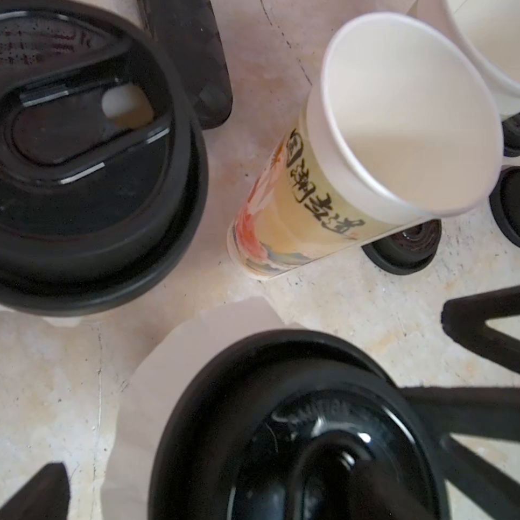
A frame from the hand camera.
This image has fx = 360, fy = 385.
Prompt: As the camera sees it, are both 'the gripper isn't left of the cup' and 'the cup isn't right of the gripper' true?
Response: no

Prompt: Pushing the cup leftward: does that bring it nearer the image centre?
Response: yes

